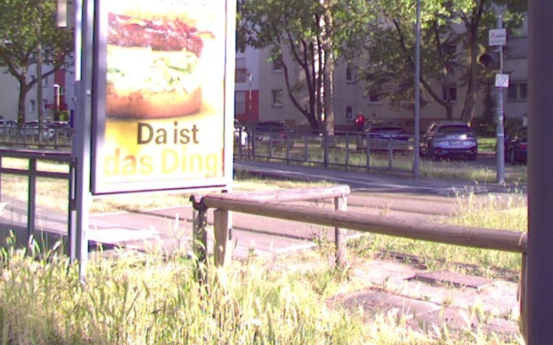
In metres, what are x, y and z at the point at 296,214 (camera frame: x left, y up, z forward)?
(-0.31, -0.60, 10.69)

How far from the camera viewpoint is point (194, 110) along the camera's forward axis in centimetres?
595

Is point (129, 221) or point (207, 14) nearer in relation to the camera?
point (207, 14)

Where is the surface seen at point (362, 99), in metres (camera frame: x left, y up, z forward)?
(-6.47, 5.41, 52.89)

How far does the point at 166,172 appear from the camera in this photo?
585 centimetres

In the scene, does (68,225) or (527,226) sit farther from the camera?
(68,225)

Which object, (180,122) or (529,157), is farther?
(529,157)

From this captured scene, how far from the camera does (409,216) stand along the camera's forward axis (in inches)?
397

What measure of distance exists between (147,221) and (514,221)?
4.87 metres

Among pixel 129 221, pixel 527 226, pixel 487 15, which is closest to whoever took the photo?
pixel 527 226

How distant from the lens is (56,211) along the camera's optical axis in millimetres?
11054

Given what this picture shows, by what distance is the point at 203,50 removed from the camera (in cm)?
601

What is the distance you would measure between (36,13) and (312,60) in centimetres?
1868

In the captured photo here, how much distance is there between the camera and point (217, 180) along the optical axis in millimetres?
6164

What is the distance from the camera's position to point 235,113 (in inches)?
247

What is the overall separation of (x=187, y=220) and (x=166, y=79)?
4.51 metres

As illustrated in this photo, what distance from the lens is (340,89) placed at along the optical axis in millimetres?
51892

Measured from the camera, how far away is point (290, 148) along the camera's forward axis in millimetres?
19492

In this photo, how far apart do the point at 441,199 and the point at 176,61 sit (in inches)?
310

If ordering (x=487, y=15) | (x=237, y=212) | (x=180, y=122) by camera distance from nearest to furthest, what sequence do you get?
(x=180, y=122)
(x=237, y=212)
(x=487, y=15)

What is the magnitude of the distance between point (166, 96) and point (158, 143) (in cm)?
37

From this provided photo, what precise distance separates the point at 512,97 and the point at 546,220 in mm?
39264

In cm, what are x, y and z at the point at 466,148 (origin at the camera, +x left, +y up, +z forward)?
(-695, 85, 2550)
